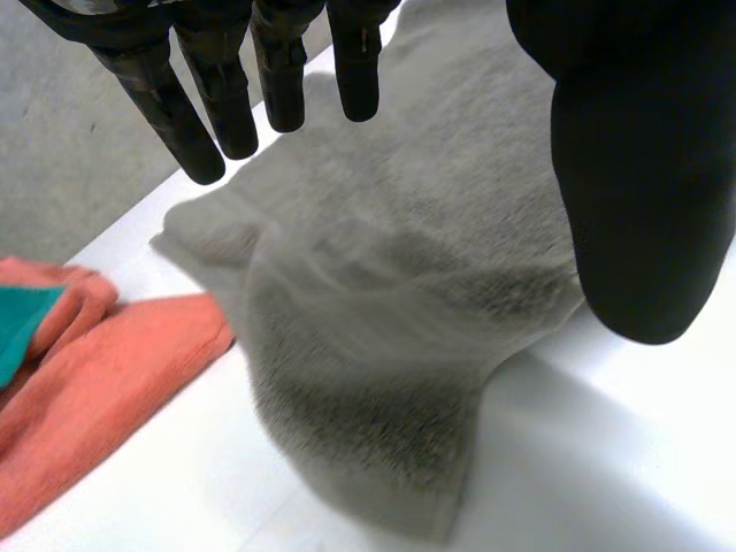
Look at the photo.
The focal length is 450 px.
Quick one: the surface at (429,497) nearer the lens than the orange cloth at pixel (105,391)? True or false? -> true
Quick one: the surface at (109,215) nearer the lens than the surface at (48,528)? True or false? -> false
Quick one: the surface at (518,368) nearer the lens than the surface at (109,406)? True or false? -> true
